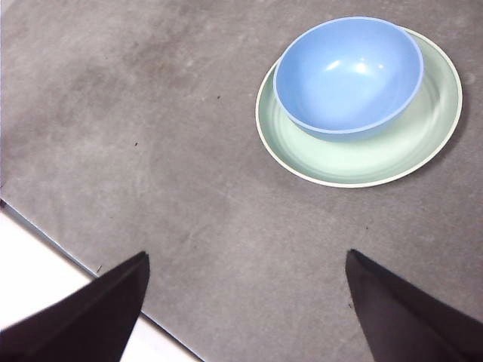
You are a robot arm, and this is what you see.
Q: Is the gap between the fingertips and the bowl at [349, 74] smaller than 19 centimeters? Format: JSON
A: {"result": false}
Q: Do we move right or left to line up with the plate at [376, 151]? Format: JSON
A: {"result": "right"}
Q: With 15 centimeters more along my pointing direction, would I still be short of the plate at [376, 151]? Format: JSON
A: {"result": true}
